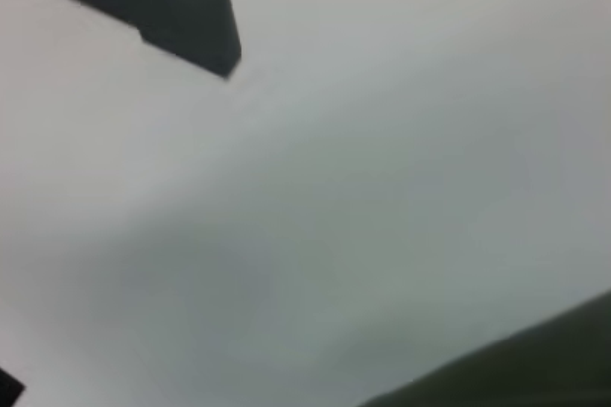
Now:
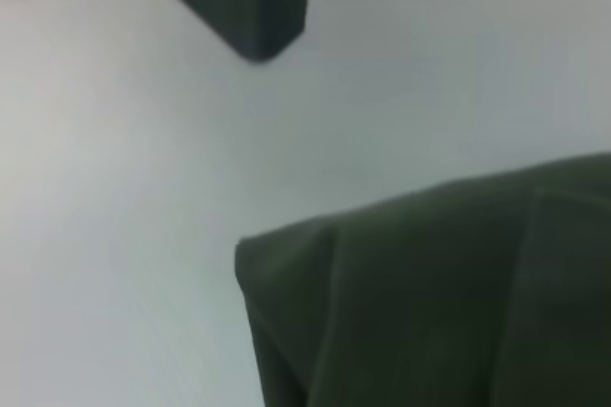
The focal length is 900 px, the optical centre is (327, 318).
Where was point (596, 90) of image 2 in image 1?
[480, 275]
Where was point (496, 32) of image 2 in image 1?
[382, 249]
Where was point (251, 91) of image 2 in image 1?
[192, 353]
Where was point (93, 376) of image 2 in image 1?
out of view
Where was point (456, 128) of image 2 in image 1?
[372, 339]
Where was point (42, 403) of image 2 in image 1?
out of view
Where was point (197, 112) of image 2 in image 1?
[151, 384]
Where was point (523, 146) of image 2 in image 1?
[433, 339]
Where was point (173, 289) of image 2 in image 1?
out of view
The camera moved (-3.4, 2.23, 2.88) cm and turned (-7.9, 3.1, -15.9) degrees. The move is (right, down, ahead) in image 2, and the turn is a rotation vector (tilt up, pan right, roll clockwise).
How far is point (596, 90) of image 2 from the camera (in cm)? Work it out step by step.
In image 1: (480, 275)
Lens distortion: small
Without the rotation = (480, 275) rotated by (7.9, -3.1, 15.9) degrees = (456, 189)
Shift in x = 456 − 596 = -140 px
Pixels from centre = 456 − 327 = 129 px
Depth = (focal length × move right − pixels from centre × move ahead) / shift = (900 × (-3.4) − 129 × 2.88) / (-140) = (-3060 − 371.52) / (-140) = -3431.52 / (-140) = 24.5 cm
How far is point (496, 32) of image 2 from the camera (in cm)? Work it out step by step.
In image 1: (382, 249)
Lens distortion: small
Without the rotation = (382, 249) rotated by (7.9, -3.1, 15.9) degrees = (369, 135)
Shift in x = 369 − 496 = -127 px
Pixels from centre = 369 − 327 = 42 px
Depth = (focal length × move right − pixels from centre × move ahead) / shift = (900 × (-3.4) − 42 × 2.88) / (-127) = (-3060 − 120.96) / (-127) = -3180.96 / (-127) = 25.0 cm
